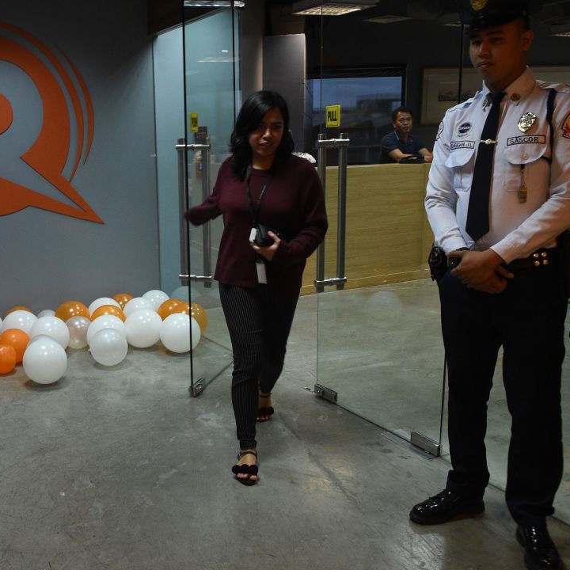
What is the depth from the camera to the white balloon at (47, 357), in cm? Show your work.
Edges: (44, 335), (44, 385)
Actual size across the view ≈ 29.1 cm
Size in pixels = 385 - 335 = 50 px
Focal length ≈ 670 px
Distance from the camera = focal length * actual size / size in pixels = 670 * 29.1 / 50 = 389.9 cm
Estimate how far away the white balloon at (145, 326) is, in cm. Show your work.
Edges: (142, 308), (142, 349)
Actual size across the view ≈ 26.7 cm
Size in pixels = 349 - 308 = 41 px
Distance from the camera = focal length * actual size / size in pixels = 670 * 26.7 / 41 = 436.3 cm
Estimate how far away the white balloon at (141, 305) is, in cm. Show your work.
Edges: (123, 309), (152, 301)
Actual size across the view ≈ 21.5 cm
Size in pixels = sqrt((152 - 123)^2 + (309 - 301)^2) = 30 px
Distance from the camera = focal length * actual size / size in pixels = 670 * 21.5 / 30 = 480.2 cm
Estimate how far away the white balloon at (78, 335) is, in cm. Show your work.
Edges: (78, 315), (78, 350)
Actual size across the view ≈ 23.5 cm
Size in pixels = 350 - 315 = 35 px
Distance from the camera = focal length * actual size / size in pixels = 670 * 23.5 / 35 = 449.9 cm
